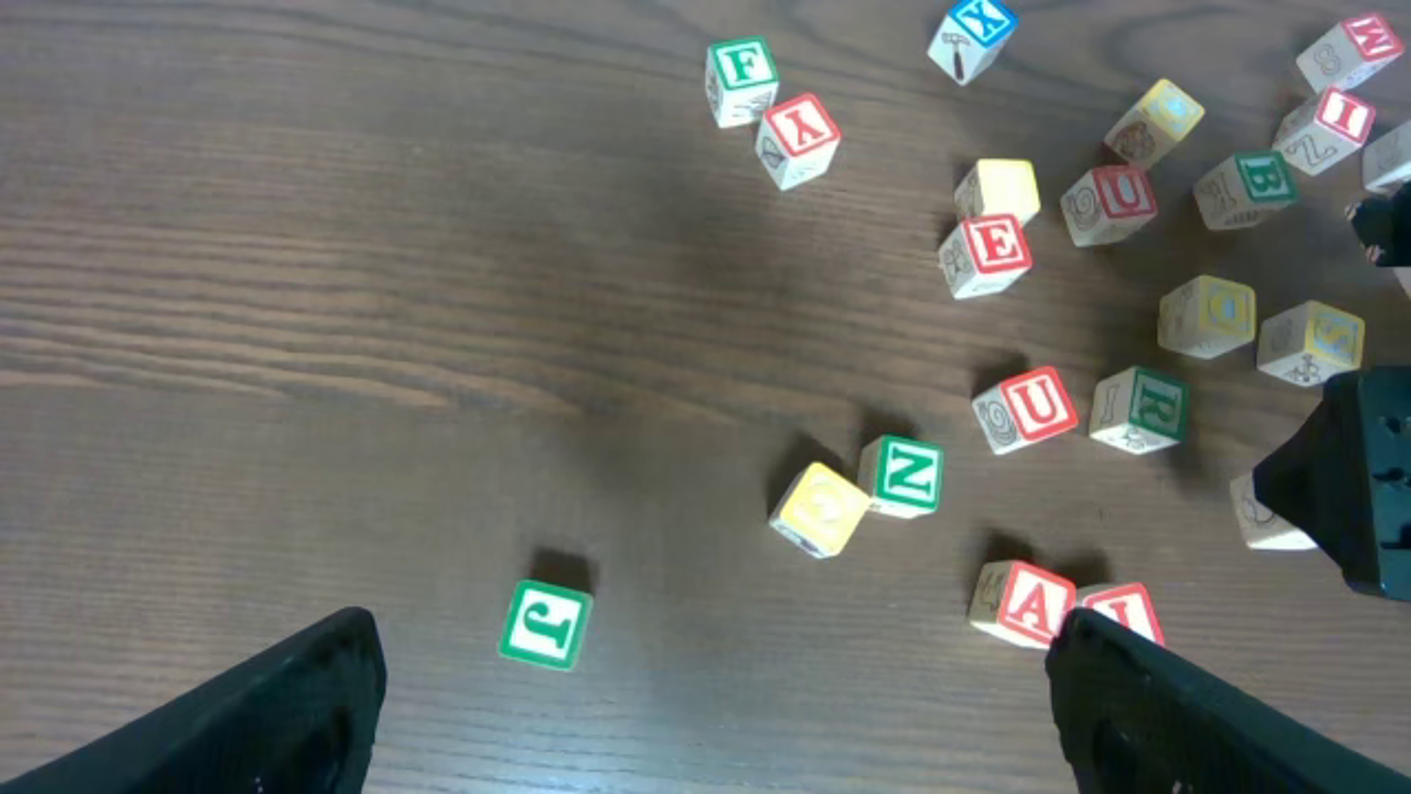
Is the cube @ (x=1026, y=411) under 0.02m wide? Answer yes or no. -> No
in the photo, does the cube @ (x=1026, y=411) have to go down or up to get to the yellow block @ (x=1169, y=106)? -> up
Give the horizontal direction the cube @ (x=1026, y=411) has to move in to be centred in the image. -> left
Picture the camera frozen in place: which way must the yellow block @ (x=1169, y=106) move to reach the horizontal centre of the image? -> left
